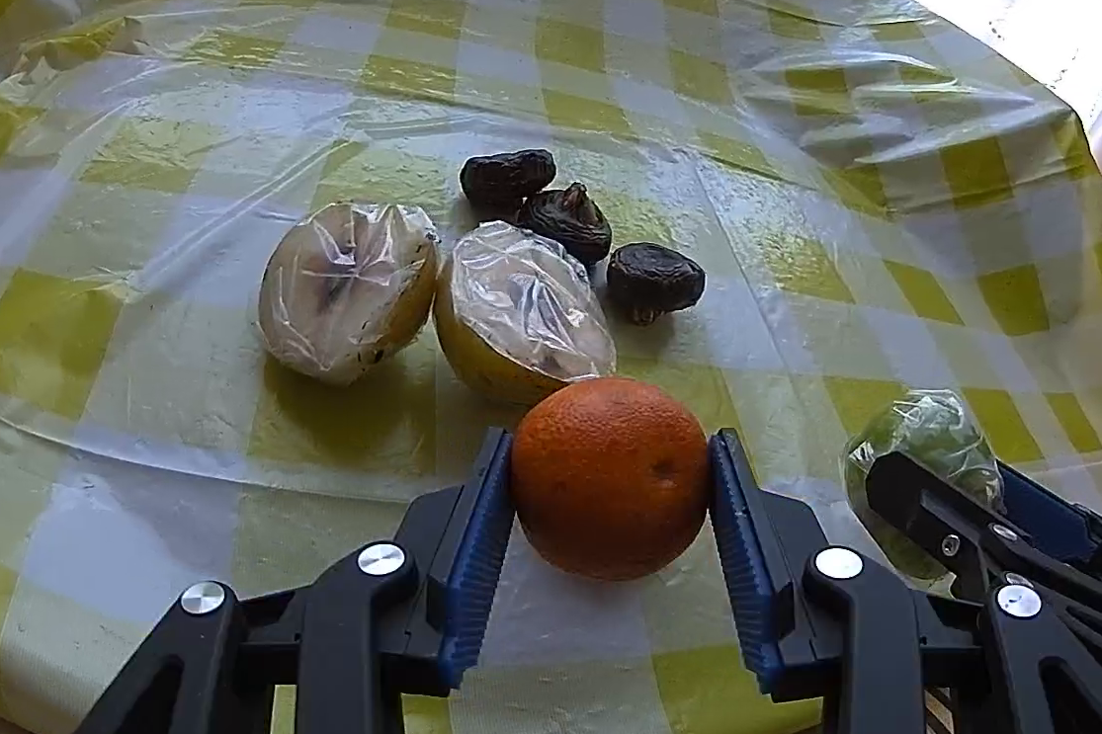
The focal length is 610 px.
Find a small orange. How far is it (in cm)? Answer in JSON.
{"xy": [609, 454], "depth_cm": 10.5}
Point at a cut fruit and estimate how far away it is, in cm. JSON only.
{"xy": [351, 281], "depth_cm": 17.0}
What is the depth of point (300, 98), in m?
0.278
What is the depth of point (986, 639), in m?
0.060
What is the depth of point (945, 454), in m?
0.155
